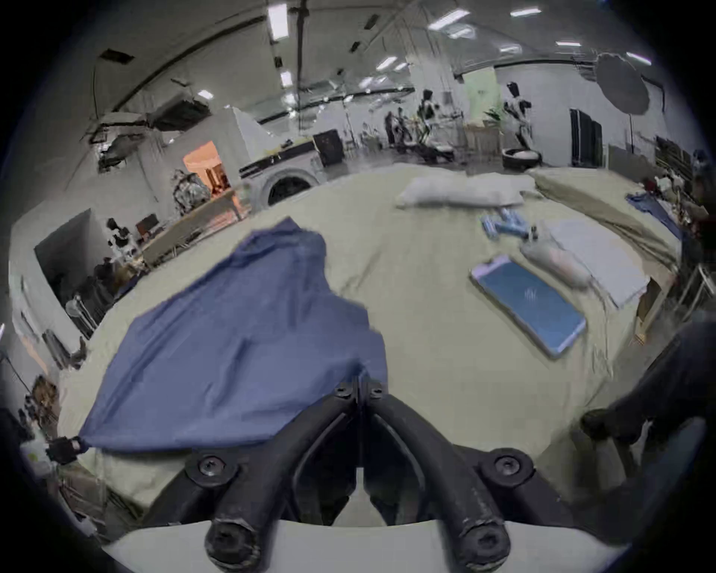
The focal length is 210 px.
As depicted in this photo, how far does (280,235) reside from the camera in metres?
0.476

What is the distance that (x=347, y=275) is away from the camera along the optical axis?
0.320m

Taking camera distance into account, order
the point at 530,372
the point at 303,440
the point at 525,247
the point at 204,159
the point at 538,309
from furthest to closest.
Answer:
1. the point at 204,159
2. the point at 525,247
3. the point at 538,309
4. the point at 530,372
5. the point at 303,440

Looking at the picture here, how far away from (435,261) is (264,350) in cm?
26.0

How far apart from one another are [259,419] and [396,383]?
5.02 inches

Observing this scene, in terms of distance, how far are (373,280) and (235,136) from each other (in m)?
6.316

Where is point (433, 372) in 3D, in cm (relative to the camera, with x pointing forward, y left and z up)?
(17.4, -6.8, -7.7)

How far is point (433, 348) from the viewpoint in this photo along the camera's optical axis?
0.192 metres

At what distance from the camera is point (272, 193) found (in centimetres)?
134.6

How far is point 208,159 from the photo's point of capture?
161.59 inches

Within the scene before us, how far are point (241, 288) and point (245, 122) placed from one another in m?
6.835

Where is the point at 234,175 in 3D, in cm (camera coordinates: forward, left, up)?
(460.8, 337.0, 302.6)

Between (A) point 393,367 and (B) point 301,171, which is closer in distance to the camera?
(A) point 393,367

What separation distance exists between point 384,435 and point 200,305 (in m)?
0.458

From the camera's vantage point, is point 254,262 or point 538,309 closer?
point 538,309

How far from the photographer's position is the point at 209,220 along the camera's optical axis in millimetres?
1081

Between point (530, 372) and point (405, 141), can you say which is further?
point (405, 141)

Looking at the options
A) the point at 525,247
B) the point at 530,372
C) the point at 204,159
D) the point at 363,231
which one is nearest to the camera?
the point at 530,372

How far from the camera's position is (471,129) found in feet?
9.685

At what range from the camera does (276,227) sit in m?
0.480

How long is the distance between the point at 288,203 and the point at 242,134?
5618 millimetres

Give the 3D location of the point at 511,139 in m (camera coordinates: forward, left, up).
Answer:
(2.295, -2.516, 2.410)

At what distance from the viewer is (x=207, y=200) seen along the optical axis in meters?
1.085
